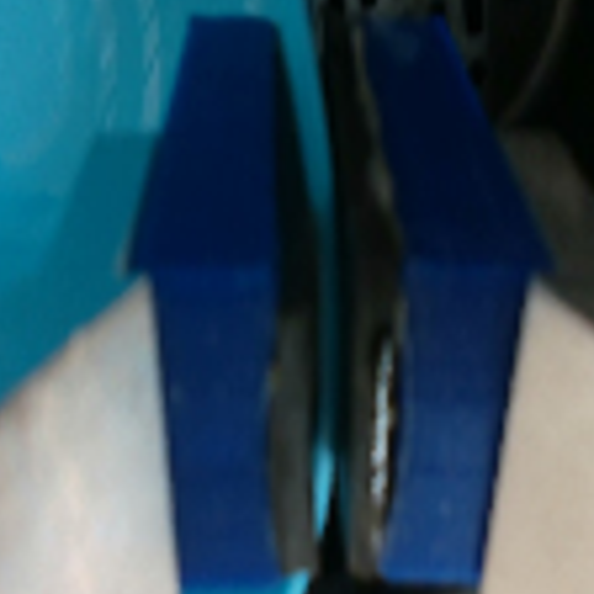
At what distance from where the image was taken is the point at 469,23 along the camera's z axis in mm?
210

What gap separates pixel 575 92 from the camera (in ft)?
0.712

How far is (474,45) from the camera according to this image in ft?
0.695

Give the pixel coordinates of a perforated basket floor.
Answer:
(453, 7)

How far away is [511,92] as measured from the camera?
21.7 centimetres

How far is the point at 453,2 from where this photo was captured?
0.681ft

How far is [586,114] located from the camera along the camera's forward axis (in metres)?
0.220

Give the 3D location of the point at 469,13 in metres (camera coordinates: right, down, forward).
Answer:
(0.055, -0.067, 0.208)

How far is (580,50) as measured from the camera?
0.696ft

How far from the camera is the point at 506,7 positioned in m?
0.208

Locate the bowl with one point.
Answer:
(39, 182)
